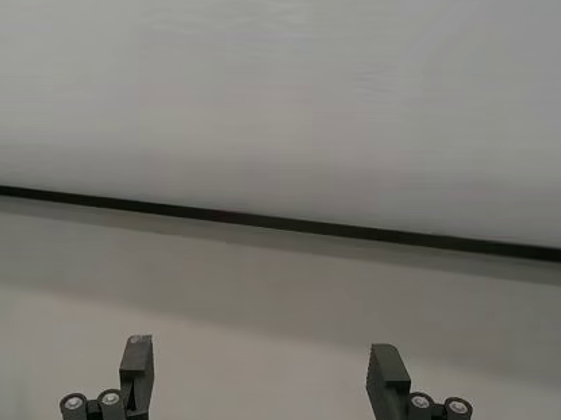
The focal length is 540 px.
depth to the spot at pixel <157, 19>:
0.472m
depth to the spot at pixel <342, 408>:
0.523m
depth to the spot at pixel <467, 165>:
0.422m
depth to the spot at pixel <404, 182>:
0.439m
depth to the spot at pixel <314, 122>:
0.450m
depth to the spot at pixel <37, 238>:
0.601m
